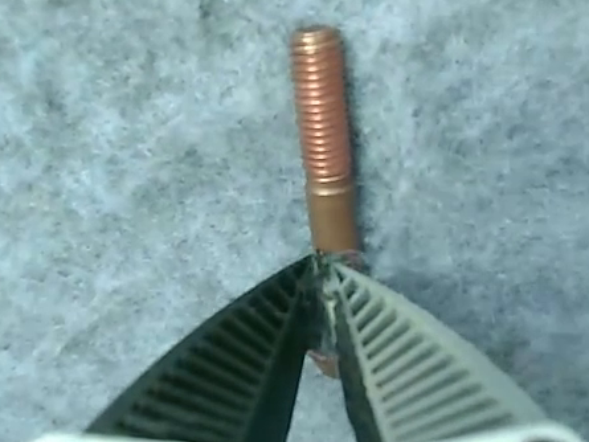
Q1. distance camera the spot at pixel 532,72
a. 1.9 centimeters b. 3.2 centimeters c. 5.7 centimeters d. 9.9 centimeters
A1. d. 9.9 centimeters

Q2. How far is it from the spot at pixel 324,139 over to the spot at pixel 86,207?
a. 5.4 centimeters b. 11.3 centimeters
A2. a. 5.4 centimeters

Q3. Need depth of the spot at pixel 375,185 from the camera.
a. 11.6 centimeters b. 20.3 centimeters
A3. a. 11.6 centimeters

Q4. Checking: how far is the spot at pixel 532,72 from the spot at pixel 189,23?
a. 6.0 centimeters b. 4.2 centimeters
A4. a. 6.0 centimeters

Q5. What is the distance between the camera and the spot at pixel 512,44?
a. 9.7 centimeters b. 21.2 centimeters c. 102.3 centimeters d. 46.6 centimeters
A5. a. 9.7 centimeters

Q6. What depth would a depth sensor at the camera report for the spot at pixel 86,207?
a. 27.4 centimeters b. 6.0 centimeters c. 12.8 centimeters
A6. c. 12.8 centimeters

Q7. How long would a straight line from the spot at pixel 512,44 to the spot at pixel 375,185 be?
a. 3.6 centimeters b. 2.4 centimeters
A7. a. 3.6 centimeters

